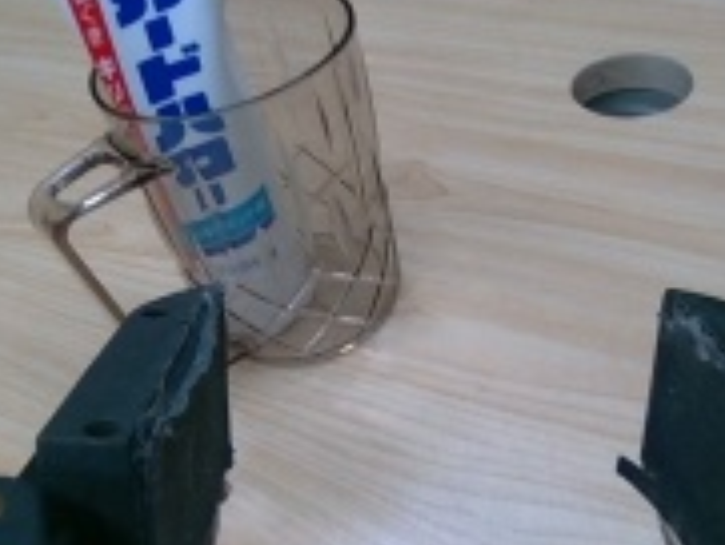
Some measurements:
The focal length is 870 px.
how far away is the point at 546,478 from the camera in this shot Answer: Roughly 241 mm.
How far into the scene is the point at 594,106, counting from the camera? Answer: Roughly 391 mm.
The point at 286,242 is less than 410 mm from camera, true? Yes or no? Answer: Yes.
What is the Euclidean distance between the point at 398,30 and the point at 594,106? Answer: Roughly 113 mm.
